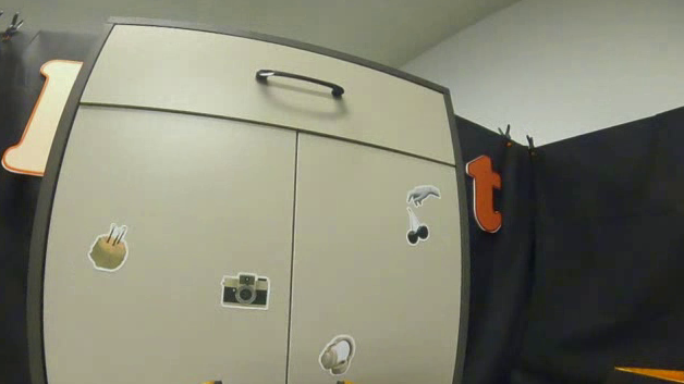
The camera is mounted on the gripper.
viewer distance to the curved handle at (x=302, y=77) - 0.425 m
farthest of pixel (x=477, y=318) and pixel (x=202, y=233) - pixel (x=477, y=318)
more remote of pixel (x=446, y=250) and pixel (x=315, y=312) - pixel (x=446, y=250)
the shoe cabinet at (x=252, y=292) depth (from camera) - 0.321 m
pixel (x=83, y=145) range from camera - 0.282 m
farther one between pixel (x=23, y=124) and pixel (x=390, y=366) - pixel (x=23, y=124)
